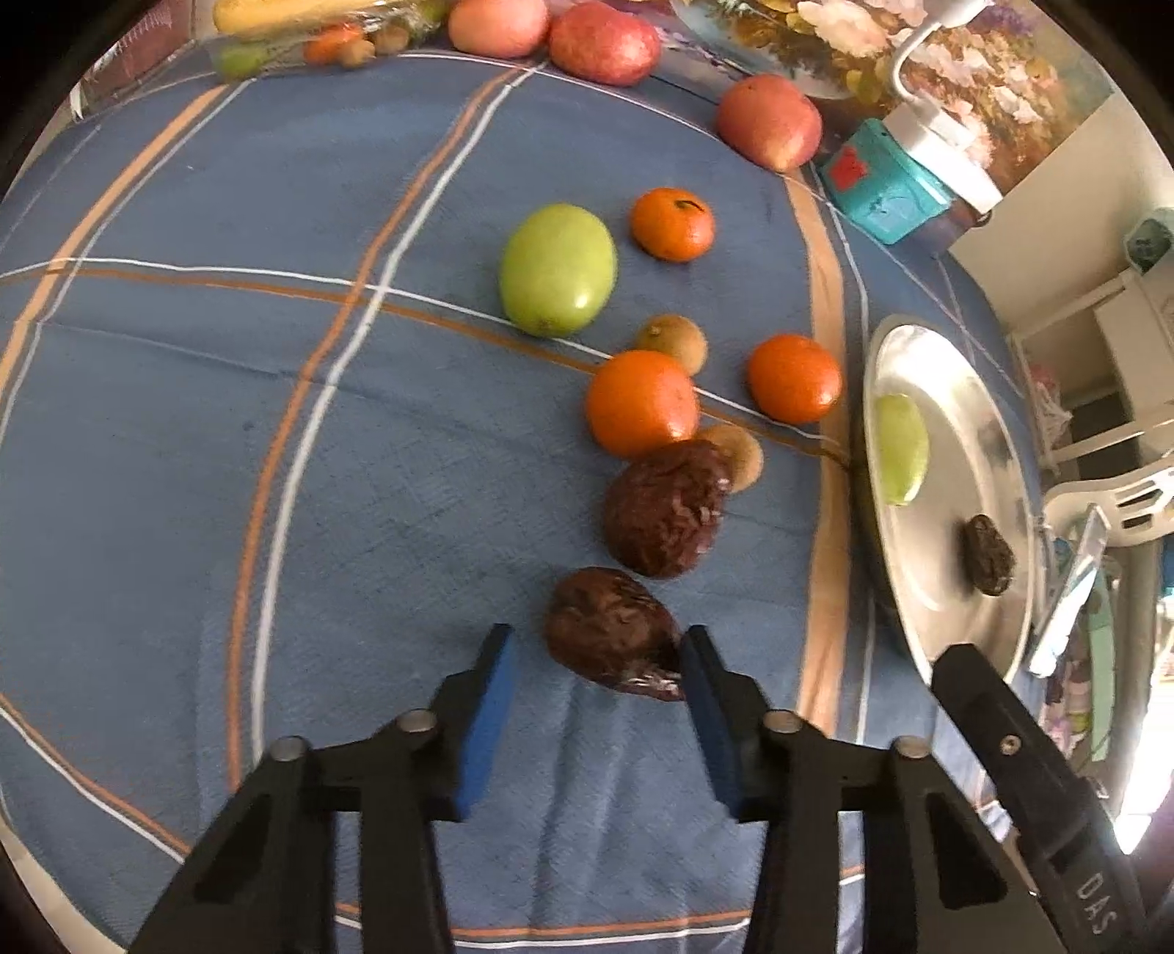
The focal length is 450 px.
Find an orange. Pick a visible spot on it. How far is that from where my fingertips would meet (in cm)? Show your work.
Where the fingertips would meet: at (593, 633), depth ≈ 13.1 cm
Orange: at (642, 398), depth ≈ 12.9 cm
Ahead = object depth - fingertip depth = 12.9 - 13.1 = -0.2 cm
Right of the fingertips ≈ 1.4 cm
Down from the fingertips ≈ -6.9 cm
Total distance = sqrt(ahead^2 + right^2 + down^2) = sqrt((-0.2)^2 + 1.4^2 + (-6.9)^2) = 7.0 cm
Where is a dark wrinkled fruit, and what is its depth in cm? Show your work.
Position in the image: (609, 630)
Edge pixels: (607, 686), (632, 578)
Span in the image = sqrt((632 - 607)^2 + (686 - 578)^2) = 111 px
Physical span ≈ 3.0 cm
Depth = focal length * physical span / span in the image = 450 * 3.0 / 111 = 12.2 cm
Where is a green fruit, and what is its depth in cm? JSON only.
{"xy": [556, 279], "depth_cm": 12.7}
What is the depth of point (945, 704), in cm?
9.0
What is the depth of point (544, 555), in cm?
13.8
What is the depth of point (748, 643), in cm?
15.6
